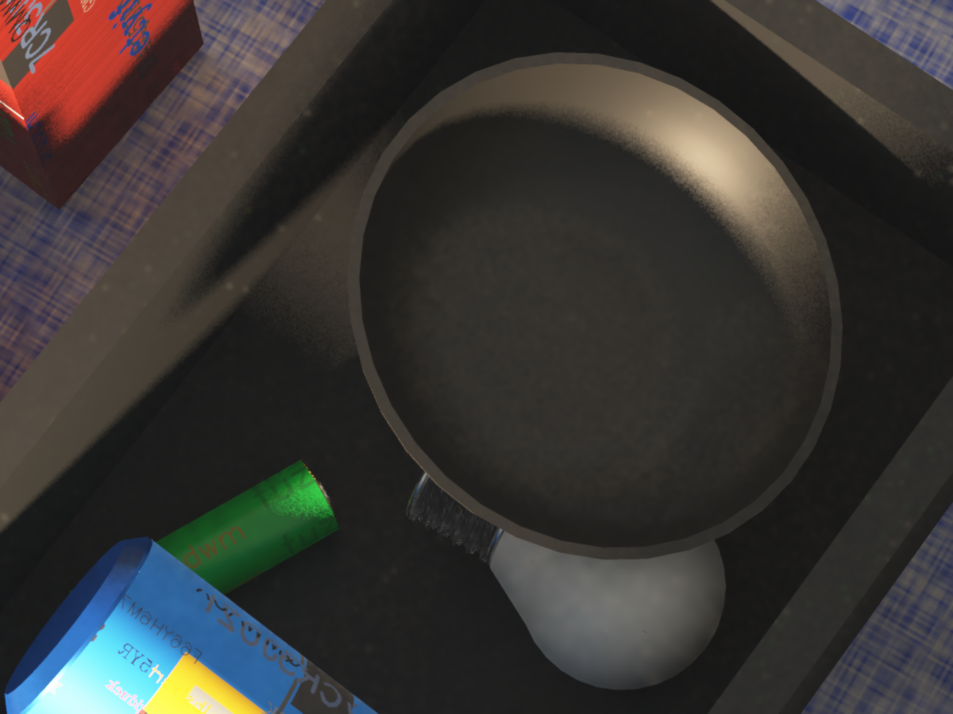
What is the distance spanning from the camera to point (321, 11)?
34.04 inches

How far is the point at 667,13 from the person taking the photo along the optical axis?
89.6 centimetres

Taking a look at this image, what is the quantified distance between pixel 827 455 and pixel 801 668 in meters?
0.104

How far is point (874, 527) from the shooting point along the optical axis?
0.821 m

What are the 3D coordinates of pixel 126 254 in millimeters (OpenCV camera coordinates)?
(-88, -26, 845)

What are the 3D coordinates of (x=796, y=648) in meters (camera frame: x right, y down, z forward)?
(0.077, 0.070, 0.812)

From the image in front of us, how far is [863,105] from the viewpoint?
86.2 cm

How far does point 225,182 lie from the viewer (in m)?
0.851

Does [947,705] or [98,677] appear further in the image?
[947,705]

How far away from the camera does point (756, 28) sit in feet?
2.839

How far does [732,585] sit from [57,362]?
189 millimetres

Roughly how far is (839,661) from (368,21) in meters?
0.208

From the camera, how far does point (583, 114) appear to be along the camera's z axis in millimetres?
863

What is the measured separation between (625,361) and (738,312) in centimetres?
3.2

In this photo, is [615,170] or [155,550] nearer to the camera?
[155,550]

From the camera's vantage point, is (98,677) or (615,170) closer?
(98,677)

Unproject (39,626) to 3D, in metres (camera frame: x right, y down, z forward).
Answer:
(-0.115, 0.071, 0.890)

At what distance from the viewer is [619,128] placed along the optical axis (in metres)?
0.866

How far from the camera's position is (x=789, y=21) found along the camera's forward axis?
86.2cm

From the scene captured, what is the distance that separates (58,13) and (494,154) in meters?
0.116

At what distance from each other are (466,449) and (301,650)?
84 mm
